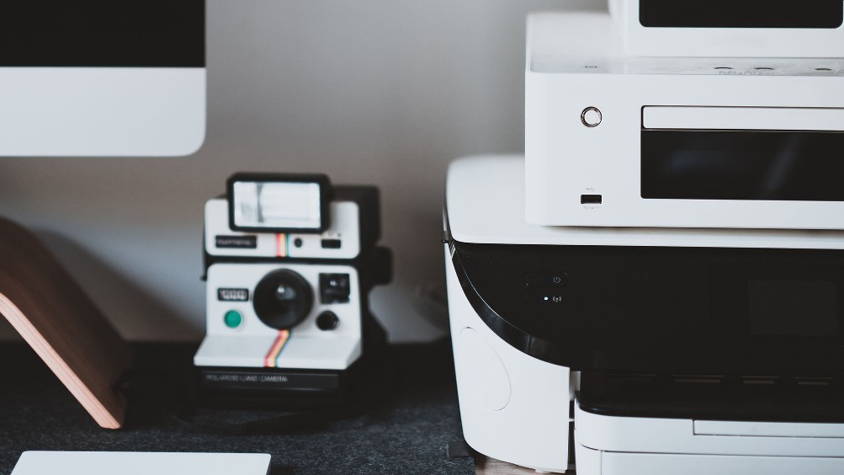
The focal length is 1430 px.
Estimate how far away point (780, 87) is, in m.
0.774
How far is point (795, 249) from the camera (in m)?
0.777
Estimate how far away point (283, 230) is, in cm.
90.2
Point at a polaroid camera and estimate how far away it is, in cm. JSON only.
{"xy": [290, 289], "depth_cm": 91.4}
